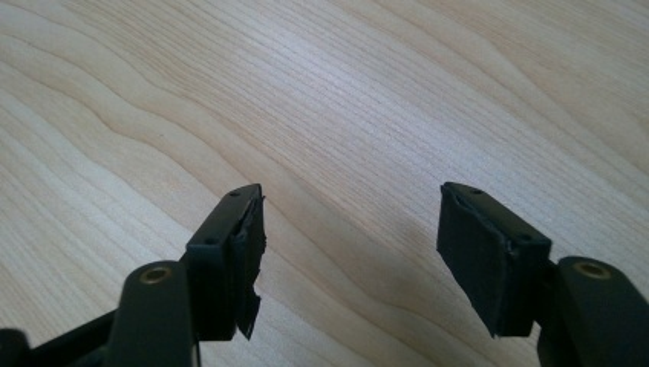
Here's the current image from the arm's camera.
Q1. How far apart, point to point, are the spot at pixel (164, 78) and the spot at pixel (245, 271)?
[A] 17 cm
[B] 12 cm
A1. B

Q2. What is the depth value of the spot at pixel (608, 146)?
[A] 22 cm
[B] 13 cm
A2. B

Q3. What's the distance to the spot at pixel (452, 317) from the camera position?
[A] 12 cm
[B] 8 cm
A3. A

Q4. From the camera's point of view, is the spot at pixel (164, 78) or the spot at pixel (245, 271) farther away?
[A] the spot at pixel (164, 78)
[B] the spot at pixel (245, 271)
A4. A

